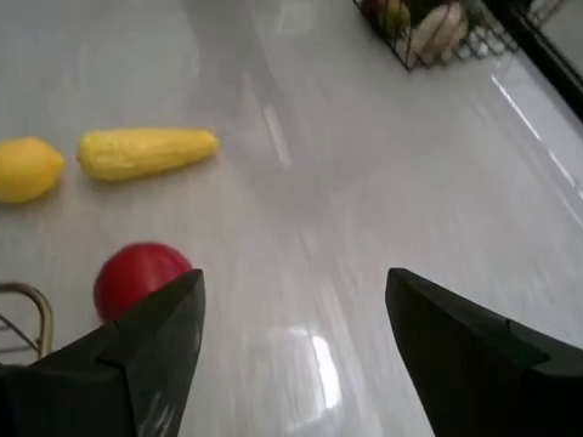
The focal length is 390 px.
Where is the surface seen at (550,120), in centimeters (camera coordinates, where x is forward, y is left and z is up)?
(45.3, -28.3, 10.7)

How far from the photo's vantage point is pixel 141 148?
325 mm

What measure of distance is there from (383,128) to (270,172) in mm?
135

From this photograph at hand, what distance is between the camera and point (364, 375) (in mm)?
284

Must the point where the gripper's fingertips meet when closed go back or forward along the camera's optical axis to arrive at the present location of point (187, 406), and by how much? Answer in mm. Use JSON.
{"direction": "forward", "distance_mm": 147}

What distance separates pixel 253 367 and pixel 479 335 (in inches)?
9.08

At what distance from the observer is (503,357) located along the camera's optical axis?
65mm

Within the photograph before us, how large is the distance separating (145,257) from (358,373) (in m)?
0.170

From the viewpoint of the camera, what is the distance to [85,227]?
317mm

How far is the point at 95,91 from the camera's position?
40.1cm

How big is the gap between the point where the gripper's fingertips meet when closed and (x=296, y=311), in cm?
19.9

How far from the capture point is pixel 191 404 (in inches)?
10.15

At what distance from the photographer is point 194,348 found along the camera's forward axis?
0.093 m

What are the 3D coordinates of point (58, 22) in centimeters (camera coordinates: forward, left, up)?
(45.5, 28.4, 24.0)

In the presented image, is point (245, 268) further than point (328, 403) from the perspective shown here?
Yes

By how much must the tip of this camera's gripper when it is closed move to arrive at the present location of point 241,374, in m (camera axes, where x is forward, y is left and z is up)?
(0.163, 0.037, -0.090)

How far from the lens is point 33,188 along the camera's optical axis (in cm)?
30.3

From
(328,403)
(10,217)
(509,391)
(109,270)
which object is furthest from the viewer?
(10,217)

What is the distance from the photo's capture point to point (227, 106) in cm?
41.1

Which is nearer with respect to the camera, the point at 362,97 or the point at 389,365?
the point at 389,365

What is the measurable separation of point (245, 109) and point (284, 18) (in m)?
0.174

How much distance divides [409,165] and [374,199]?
59 mm

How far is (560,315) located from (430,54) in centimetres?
31.6

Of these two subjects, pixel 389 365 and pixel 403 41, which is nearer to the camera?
pixel 389 365

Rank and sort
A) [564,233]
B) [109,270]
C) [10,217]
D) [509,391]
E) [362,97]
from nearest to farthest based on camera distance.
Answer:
[509,391] → [109,270] → [10,217] → [564,233] → [362,97]

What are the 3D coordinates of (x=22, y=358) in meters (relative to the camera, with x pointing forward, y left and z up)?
(0.257, 0.188, -0.098)

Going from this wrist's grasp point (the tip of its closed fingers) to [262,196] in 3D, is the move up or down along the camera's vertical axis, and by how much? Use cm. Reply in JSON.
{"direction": "up", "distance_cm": 3.9}
